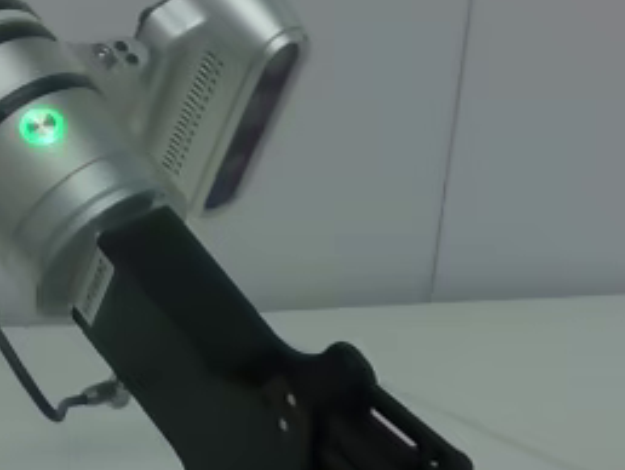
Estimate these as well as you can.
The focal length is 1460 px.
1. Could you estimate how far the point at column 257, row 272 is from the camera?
About 105.3 cm.
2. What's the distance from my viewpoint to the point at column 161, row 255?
About 44.7 cm.
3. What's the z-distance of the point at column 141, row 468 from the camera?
About 66.7 cm.
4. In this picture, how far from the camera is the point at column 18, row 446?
About 68.0 cm.
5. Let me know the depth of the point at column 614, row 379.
About 94.8 cm.
